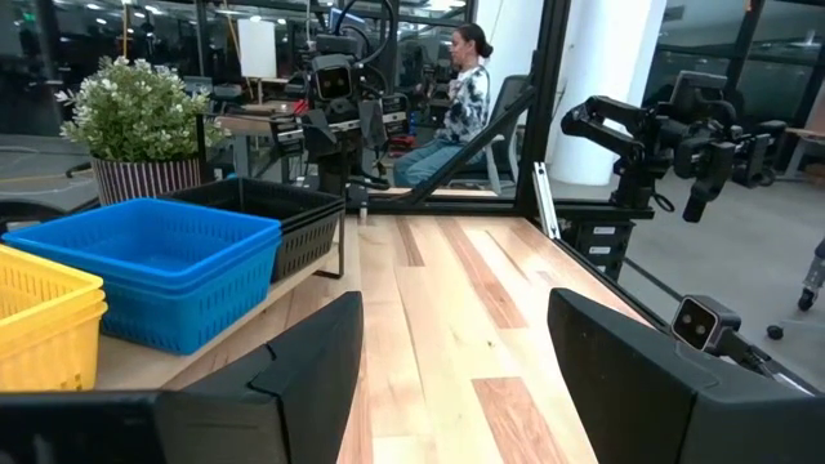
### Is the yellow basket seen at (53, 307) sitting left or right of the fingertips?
Left

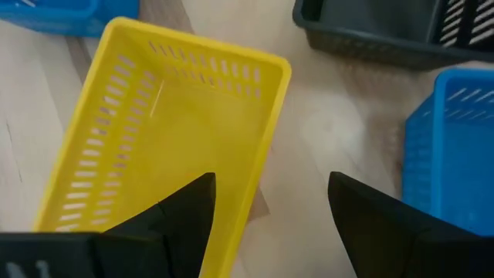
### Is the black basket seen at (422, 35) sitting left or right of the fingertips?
Right

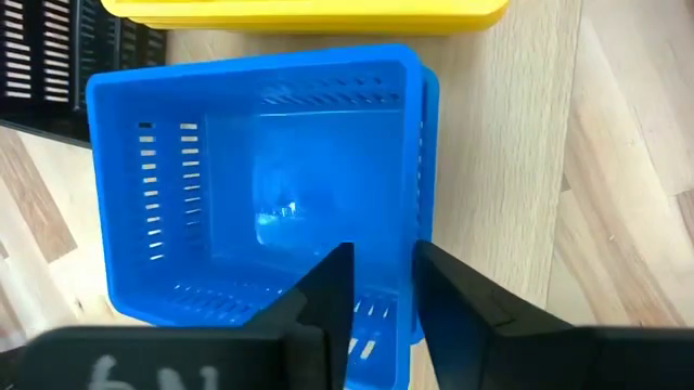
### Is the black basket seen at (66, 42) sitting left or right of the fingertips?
Left

